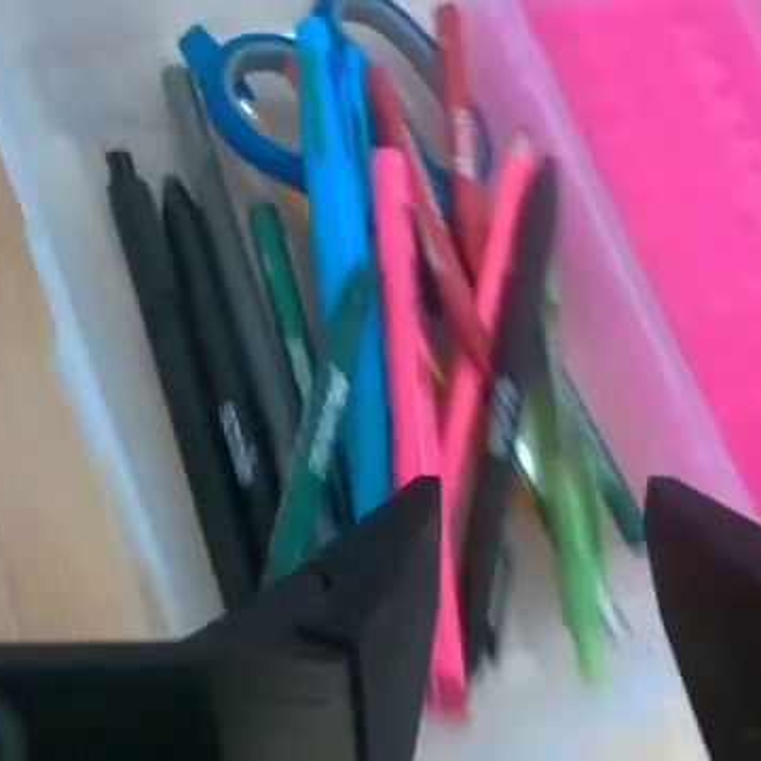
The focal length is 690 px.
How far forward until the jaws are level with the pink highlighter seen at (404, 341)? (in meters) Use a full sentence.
In the gripper's forward direction, the gap from the tips to the pink highlighter seen at (404, 341) measures 0.062 m.
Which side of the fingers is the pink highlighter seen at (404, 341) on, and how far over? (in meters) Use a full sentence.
To line the gripper up with the pink highlighter seen at (404, 341), it needs to move 0.028 m to the left.
